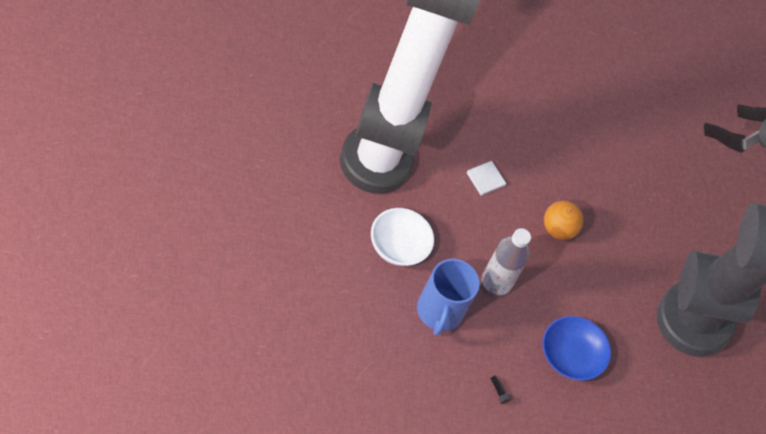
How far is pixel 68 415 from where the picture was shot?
3902 mm

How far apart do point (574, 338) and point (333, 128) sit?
590 mm

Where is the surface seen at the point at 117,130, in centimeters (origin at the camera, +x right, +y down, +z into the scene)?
(-47.8, -15.6, 418.8)

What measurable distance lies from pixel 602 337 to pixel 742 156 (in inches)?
20.89

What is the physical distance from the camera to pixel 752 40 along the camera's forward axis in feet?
15.088

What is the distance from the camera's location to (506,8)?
177.41 inches

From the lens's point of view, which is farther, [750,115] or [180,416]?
[750,115]

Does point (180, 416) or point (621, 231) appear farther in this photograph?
point (621, 231)

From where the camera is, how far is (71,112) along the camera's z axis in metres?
4.186

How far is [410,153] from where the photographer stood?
412.9cm

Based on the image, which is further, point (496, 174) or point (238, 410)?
point (496, 174)

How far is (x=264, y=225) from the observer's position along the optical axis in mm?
4159

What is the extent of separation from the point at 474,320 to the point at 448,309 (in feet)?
0.413

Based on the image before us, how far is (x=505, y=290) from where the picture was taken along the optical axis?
13.666ft

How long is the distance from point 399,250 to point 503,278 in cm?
20.2

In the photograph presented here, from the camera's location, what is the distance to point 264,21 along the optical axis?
4.371 m

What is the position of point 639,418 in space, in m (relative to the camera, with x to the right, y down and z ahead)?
(0.458, 0.358, 4.134)
